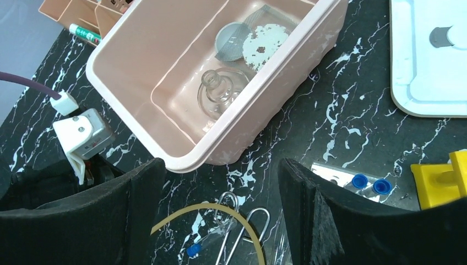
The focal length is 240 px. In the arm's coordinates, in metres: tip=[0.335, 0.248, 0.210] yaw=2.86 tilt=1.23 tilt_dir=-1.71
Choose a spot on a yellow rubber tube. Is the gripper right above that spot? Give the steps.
Yellow rubber tube: at (200, 206)
Where the gripper would land: (278, 190)
Error right in the image ~ -0.113 m
Error up in the image ~ -0.019 m
Image right, in the arm's axes = (cos(yaw), sin(yaw)) = (cos(2.86), sin(2.86)) = (-0.961, 0.278)
Image up, in the arm's axes = (-sin(yaw), cos(yaw)) = (-0.278, -0.961)
Move = error right * image right + error up * image up = -0.113 * (-0.961, 0.278) + (-0.019) * (-0.278, -0.961) = (0.114, -0.013) m
Goal = tip + move = (0.335, 0.248) + (0.114, -0.013) = (0.449, 0.235) m
Length of the move = sqrt(0.114**2 + (-0.013)**2) = 0.115 m
Lined up (within 0.02 m)? 0.115 >= 0.02, so no
